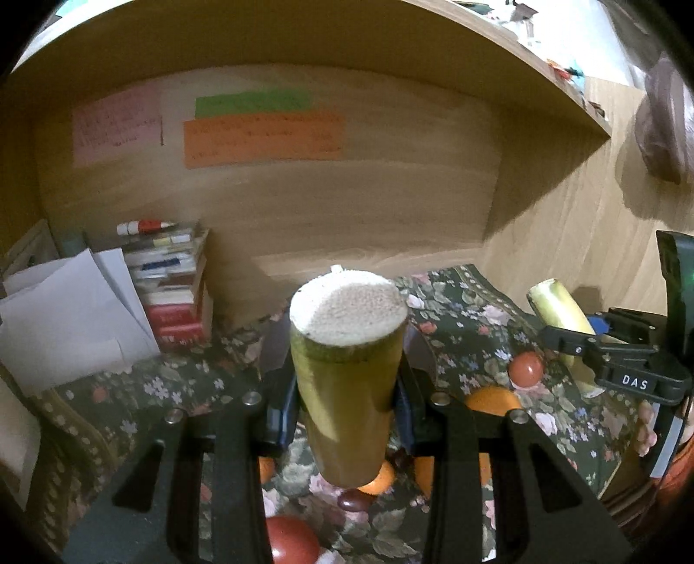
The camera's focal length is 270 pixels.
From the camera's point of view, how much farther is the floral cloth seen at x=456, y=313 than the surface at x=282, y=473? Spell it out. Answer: Nine inches.
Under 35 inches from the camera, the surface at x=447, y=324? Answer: Yes.
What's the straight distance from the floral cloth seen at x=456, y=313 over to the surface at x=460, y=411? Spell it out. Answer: Fourteen inches.
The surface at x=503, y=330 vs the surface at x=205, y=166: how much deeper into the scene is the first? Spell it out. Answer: Three inches.
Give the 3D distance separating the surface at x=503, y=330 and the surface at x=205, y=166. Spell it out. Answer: Nineteen inches.
